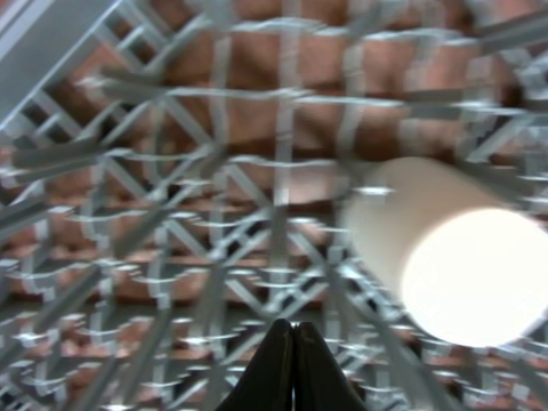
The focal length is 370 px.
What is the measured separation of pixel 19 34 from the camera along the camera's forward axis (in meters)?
0.178

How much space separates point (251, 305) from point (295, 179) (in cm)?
8.9

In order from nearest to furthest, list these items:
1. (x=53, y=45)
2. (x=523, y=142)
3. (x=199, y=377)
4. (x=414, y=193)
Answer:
(x=414, y=193) → (x=53, y=45) → (x=523, y=142) → (x=199, y=377)

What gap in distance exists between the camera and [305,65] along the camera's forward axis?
21.6 cm

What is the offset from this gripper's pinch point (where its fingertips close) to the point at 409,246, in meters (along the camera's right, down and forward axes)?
(0.048, -0.018, 0.045)

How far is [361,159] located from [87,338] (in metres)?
0.224

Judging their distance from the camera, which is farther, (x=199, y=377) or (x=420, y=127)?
(x=199, y=377)

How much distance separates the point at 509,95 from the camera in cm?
21.8

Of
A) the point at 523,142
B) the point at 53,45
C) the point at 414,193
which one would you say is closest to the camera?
the point at 414,193

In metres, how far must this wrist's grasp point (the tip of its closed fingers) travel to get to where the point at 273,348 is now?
0.021

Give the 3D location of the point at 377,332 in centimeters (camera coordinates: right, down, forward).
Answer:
(7.1, 8.7, 24.9)

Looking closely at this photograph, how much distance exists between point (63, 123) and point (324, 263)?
178 mm

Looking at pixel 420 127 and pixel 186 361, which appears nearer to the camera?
pixel 420 127

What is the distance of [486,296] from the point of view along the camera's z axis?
5.32 inches

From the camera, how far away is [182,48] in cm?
21.5

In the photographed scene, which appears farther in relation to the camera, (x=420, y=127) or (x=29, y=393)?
(x=29, y=393)

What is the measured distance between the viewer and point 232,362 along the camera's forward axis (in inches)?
10.19

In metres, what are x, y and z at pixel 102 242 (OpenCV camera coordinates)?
(-0.110, 0.024, 0.244)

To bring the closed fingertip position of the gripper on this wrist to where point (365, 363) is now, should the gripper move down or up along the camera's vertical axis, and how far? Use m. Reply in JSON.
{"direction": "down", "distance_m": 0.077}

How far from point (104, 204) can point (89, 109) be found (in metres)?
0.057

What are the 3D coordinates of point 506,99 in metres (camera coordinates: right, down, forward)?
(0.143, -0.065, 0.219)

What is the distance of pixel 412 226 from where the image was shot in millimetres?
145

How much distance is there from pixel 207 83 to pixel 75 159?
3.34 inches

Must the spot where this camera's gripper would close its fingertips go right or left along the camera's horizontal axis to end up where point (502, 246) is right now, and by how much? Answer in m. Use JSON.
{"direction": "right", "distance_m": 0.079}

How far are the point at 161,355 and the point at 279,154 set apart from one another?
0.509 ft

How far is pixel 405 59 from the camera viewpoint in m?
0.215

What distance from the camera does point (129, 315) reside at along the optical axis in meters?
0.253
